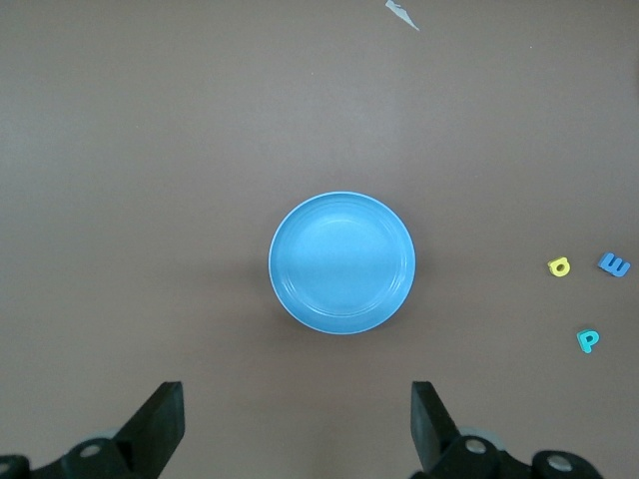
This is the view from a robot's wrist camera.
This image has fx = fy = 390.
Input: From the camera, how far is the spot at (559, 161)? [centimeters]
Output: The camera is 52.0 centimetres from the spot at (559, 161).
Input: Tell me how far into the scene the spot at (95, 138) sits, measured from the camera. [centimeters]
Output: 52.8 centimetres, roughly.
Input: How far away does the spot at (67, 259) sit from the point where this was shot? [centimeters]
Output: It's 55.4 centimetres away.
Input: What distance separates the spot at (526, 292) from the spot at (290, 116)? [centimeters]
Output: It comes to 41.3 centimetres.
